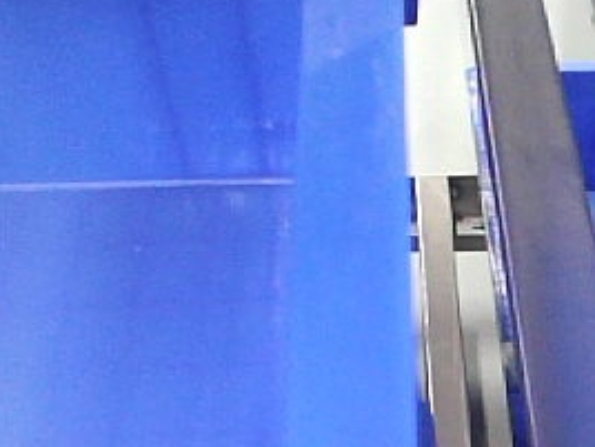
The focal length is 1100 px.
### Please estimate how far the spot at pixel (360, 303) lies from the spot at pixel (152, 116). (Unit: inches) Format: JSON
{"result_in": 7.7}

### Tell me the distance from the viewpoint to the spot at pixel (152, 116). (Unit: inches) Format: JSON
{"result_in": 12.4}

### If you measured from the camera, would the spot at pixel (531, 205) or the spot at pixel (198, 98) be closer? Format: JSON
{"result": "spot at pixel (198, 98)"}

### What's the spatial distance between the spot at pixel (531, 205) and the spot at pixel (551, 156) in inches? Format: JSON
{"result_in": 1.3}

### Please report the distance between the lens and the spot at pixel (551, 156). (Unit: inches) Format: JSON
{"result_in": 17.6}

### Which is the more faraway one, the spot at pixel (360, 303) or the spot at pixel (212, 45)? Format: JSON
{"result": "spot at pixel (212, 45)"}

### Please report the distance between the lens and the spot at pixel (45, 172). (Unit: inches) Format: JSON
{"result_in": 12.7}

